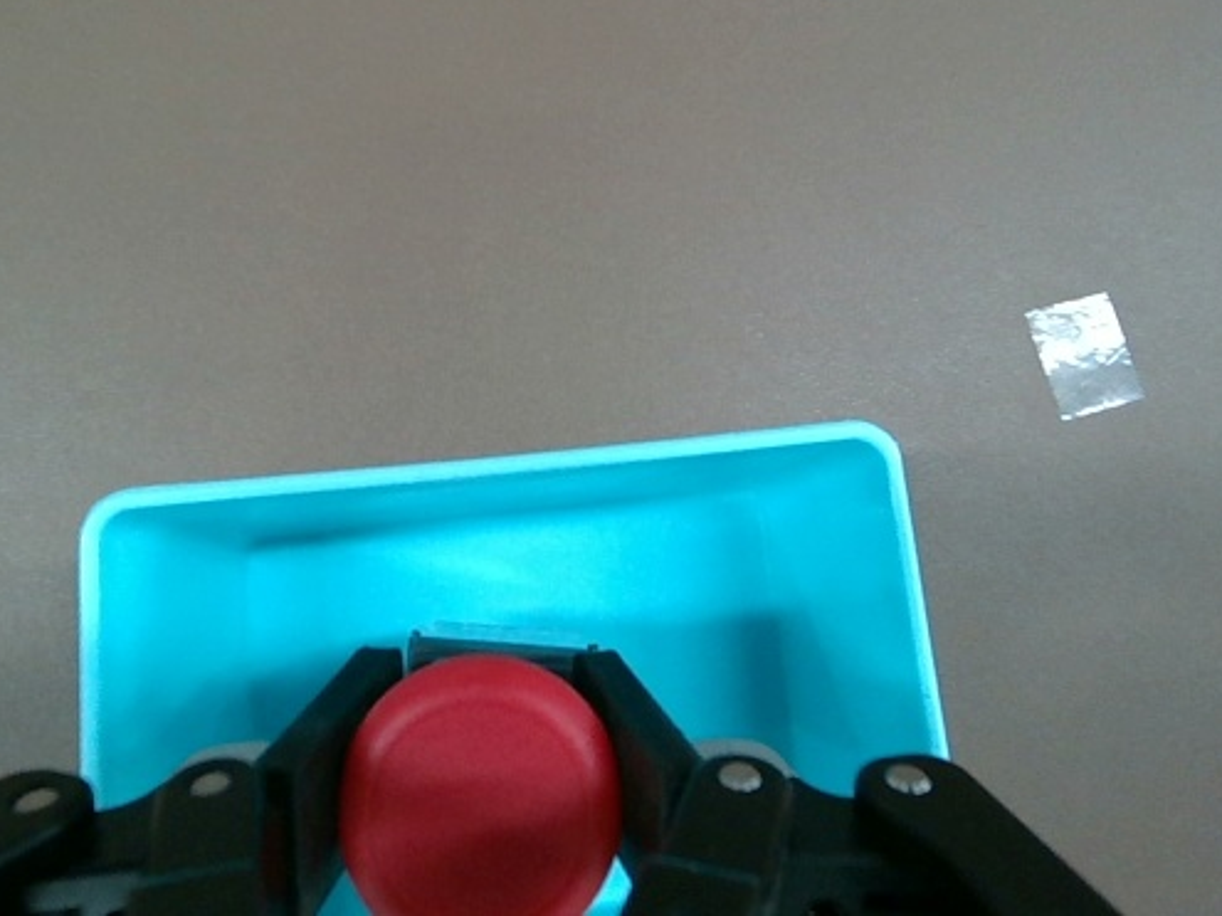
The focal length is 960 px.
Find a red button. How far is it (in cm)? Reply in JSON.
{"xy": [482, 791], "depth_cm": 12.4}
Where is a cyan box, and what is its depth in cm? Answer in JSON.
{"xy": [497, 485], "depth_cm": 18.6}
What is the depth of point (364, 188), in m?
0.245
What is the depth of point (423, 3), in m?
0.256
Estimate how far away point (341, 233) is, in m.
0.242
